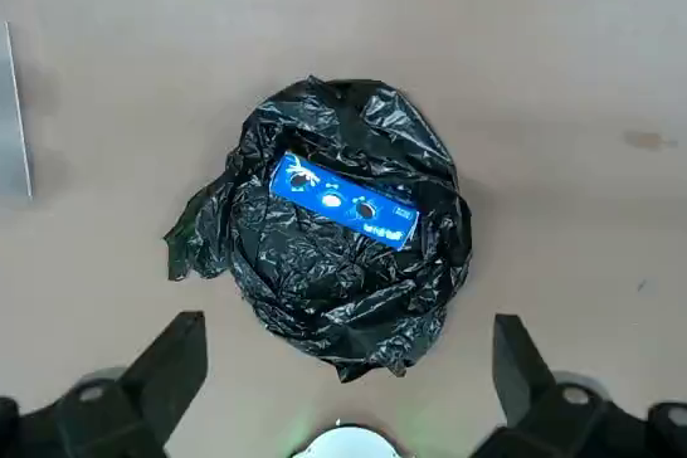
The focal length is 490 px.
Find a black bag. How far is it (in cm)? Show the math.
Location: (357, 303)
Edges: (274, 333), (410, 105)
Size in the image = √((410 - 274)² + (333 - 105)²) = 265 px
Real size ≈ 35.4 cm
Depth = focal length × real size / size in the image = 490 × 35.4 / 265 = 65.5 cm
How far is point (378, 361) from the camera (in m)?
0.624
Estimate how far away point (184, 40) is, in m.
0.602
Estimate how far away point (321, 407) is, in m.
0.722
